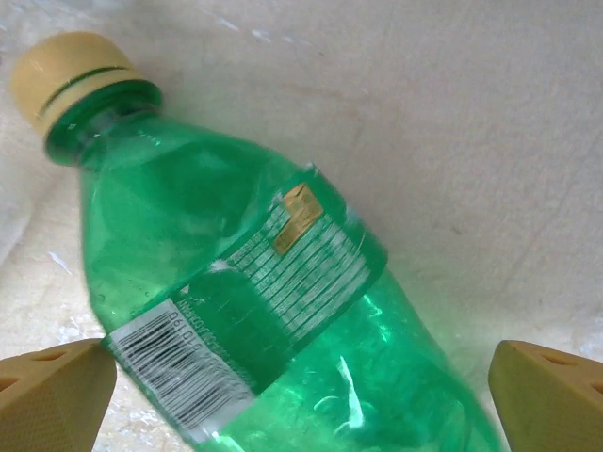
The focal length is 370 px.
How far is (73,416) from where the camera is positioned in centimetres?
8.0

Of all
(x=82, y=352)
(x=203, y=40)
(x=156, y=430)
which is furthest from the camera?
(x=156, y=430)

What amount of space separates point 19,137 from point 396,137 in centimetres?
11.9

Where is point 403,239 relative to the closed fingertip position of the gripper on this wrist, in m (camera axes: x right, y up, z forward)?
(0.030, 0.029, 0.017)

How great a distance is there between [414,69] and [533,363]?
0.077 m

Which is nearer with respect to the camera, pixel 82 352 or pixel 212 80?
pixel 82 352

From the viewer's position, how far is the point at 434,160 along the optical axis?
0.104 meters

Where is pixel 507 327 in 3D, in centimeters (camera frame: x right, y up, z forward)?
(6.4, -3.2, 11.2)

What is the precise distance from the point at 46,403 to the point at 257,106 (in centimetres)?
8.6

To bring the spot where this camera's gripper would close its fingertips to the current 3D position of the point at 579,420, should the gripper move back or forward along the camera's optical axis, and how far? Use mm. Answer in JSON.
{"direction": "back", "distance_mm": 29}

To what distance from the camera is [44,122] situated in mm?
89

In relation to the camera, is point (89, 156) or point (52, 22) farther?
point (52, 22)

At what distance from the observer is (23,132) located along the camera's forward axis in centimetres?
11.9

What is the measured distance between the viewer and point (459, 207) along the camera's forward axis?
0.349 ft

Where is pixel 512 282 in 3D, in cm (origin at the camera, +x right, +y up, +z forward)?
(6.3, -1.7, 10.9)

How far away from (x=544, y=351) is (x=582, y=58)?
74 mm

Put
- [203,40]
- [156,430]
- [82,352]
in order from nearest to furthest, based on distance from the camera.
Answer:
1. [82,352]
2. [203,40]
3. [156,430]

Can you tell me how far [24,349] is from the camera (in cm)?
13.9

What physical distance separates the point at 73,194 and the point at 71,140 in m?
0.037

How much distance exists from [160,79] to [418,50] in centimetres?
7.4

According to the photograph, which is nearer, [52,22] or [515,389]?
[515,389]

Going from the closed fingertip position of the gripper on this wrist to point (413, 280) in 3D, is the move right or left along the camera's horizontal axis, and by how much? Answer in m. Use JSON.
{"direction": "right", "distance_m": 0.034}

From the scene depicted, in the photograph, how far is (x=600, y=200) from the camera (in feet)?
0.331

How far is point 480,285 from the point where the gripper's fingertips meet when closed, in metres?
0.058

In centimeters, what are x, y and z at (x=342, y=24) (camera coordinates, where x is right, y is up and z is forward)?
(1.2, 5.4, 9.9)

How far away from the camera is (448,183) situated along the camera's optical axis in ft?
0.345

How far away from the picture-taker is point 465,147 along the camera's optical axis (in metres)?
0.102
